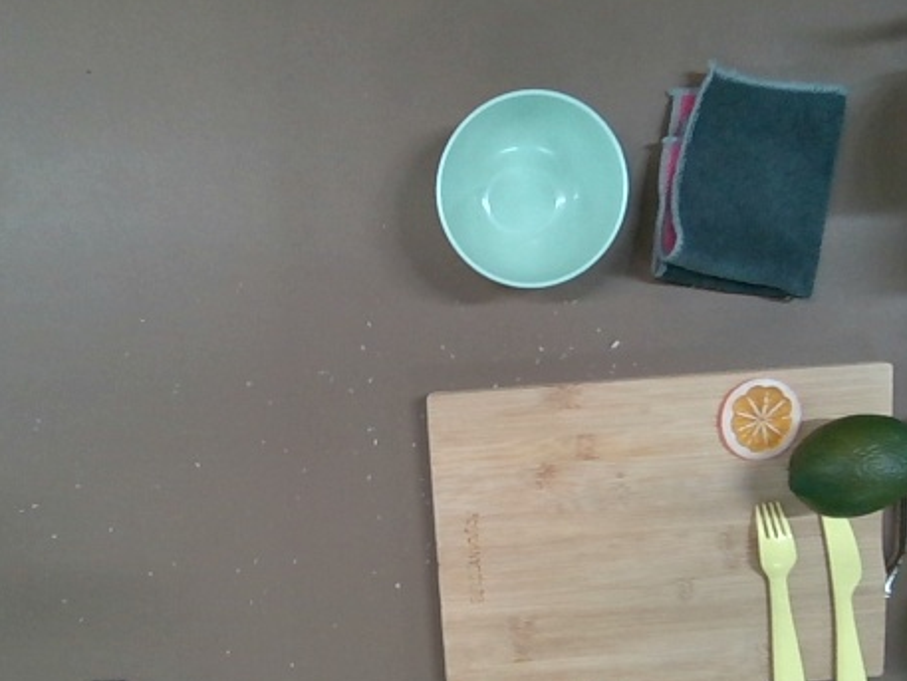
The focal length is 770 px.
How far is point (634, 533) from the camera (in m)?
0.554
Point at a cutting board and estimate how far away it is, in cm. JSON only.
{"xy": [596, 541], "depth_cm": 55.5}
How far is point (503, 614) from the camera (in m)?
0.565
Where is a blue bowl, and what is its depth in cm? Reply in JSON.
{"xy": [534, 179], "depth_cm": 51.3}
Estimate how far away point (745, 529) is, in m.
0.553
